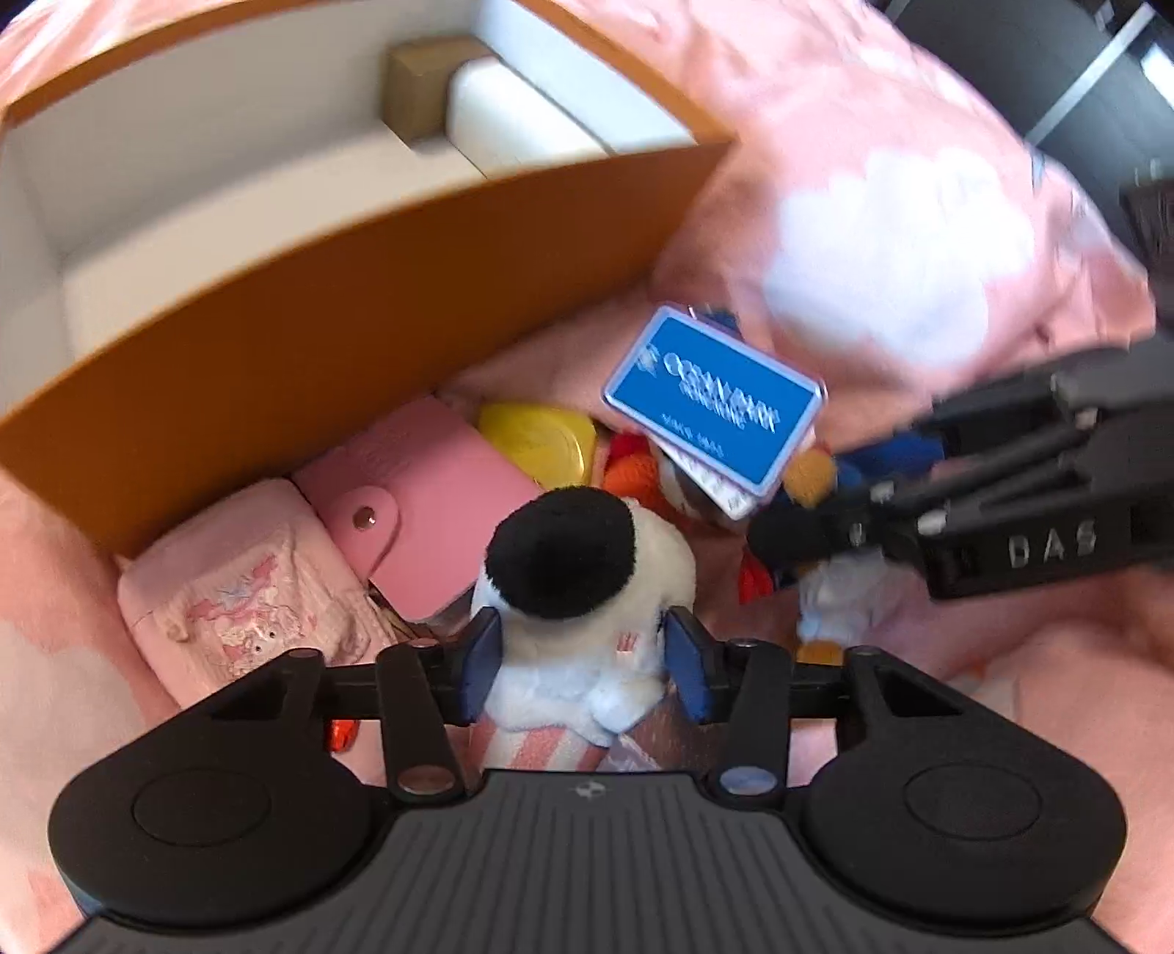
How wide do my fingers need to spread to hold the blue Ocean Park tag located at (712, 397)?
(a) 11mm (b) 42mm (c) 22mm (d) 6mm
(b)
Is the pink printed pouch located at (250, 595) or the yellow tin located at (540, 437) the nearer one?
(a) the yellow tin (b) the pink printed pouch
(b)
Tell me the distance from the camera to the black cap located at (580, 588).
(a) 265mm (b) 134mm (c) 523mm (d) 68mm
(b)
Check which of the blue Ocean Park tag located at (712, 397) and the pink wallet located at (426, 507) is farther from the camera.
(a) the pink wallet (b) the blue Ocean Park tag
(a)
